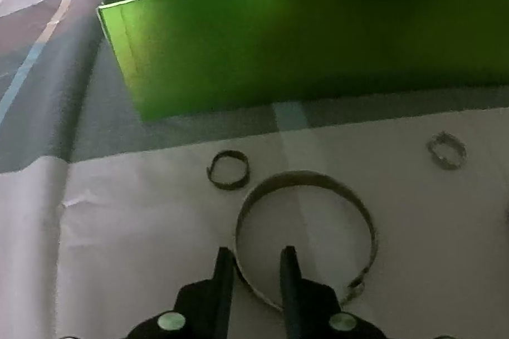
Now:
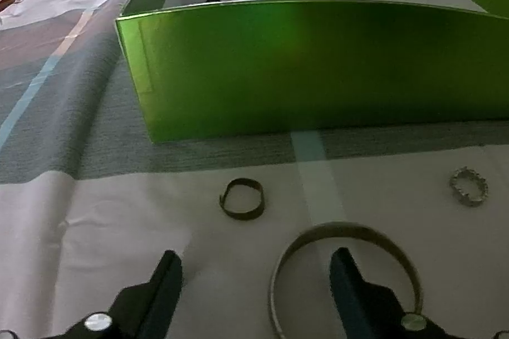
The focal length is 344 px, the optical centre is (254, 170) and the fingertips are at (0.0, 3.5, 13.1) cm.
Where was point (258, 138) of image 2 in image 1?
[241, 112]
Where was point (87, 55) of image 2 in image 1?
[70, 40]
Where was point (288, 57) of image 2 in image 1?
[269, 34]
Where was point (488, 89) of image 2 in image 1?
[466, 57]
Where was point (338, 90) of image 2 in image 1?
[317, 62]
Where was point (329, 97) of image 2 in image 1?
[308, 69]
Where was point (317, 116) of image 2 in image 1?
[298, 88]
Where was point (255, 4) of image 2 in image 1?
out of view
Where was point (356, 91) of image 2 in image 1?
[334, 62]
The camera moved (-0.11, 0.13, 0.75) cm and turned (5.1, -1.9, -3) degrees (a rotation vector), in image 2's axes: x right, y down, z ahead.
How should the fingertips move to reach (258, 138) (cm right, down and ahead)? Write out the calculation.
In image 1: (241, 112)
Lens distortion: small
With the camera's turn undone = (241, 112) rotated by (-5.1, 1.9, 3) degrees = (255, 143)
Shift in y = 143 - 138 = 5 px, too small to triangulate
Depth ~ 18.1 cm
Right of the camera = (x - centre x) * depth / focal length = (258 - 254) * 18.1 / 344 = 0.2 cm
Down from the camera = (y - centre y) * depth / focal length = (138 - 170) * 18.1 / 344 = -1.7 cm
Offset = (right, down, depth) - fingertips = (0.2, -1.7, 18.1) - (0.0, 3.5, 13.1) = (0.2, -5.2, 5.0) cm
Would the fingertips close on that exact spot? no
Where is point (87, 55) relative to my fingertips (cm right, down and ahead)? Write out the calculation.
In image 1: (70, 40)
Lens distortion: too large to triangulate
Depth ~ 25.3 cm
Right of the camera ~ -14.1 cm
Down from the camera ~ -9.7 cm
Offset = (right, down, depth) - fingertips = (-14.1, -9.7, 25.3) - (0.0, 3.5, 13.1) = (-14.1, -13.2, 12.2) cm
Would the fingertips close on that exact spot? no
